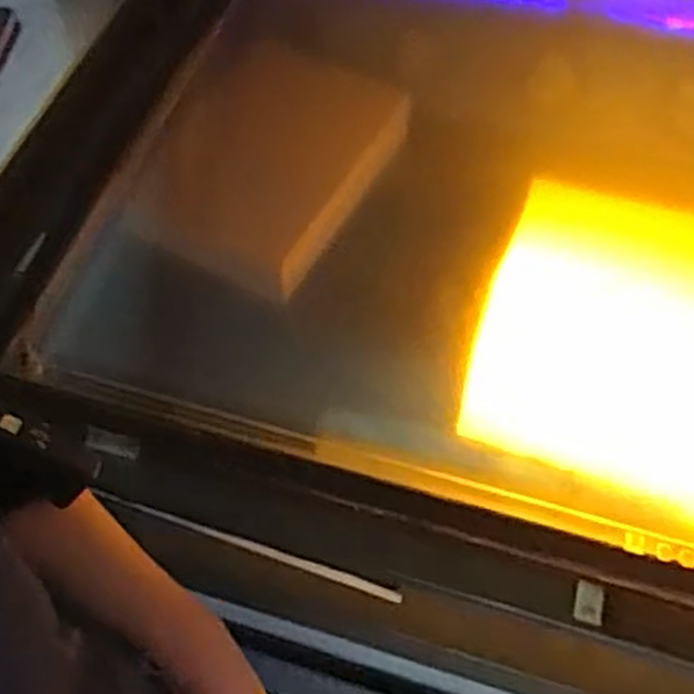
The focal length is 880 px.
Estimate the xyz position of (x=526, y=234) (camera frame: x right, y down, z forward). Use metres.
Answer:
(0.248, -0.158, 1.226)

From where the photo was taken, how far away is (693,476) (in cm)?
112.4

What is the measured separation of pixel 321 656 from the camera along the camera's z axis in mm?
1505

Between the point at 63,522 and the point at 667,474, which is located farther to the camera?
the point at 667,474

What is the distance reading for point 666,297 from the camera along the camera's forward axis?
118.3 centimetres

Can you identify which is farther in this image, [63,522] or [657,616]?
[657,616]

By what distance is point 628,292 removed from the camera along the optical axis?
1.20m

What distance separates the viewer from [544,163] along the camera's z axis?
4.081 ft

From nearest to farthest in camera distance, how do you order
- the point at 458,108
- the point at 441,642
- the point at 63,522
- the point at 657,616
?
the point at 63,522, the point at 657,616, the point at 441,642, the point at 458,108

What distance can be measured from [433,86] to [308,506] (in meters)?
0.74

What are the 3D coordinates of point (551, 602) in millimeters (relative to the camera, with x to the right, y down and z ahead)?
(163, 204, 713)

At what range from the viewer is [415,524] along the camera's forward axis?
741 millimetres

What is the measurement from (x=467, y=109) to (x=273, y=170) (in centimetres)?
29.8

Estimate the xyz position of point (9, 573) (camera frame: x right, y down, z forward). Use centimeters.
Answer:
(-13.5, 9.0, 34.8)

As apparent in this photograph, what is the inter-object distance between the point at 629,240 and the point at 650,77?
0.740ft

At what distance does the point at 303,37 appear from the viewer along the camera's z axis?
125.1cm

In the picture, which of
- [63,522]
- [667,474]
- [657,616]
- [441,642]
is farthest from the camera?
[667,474]

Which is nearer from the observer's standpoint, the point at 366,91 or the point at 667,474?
the point at 667,474

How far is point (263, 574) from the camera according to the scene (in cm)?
99.3

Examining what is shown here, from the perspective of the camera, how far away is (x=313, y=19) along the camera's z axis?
124.1 centimetres

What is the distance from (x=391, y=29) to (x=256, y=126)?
237 mm

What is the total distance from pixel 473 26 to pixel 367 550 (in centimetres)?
81.0

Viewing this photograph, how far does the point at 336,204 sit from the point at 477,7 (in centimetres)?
34.4
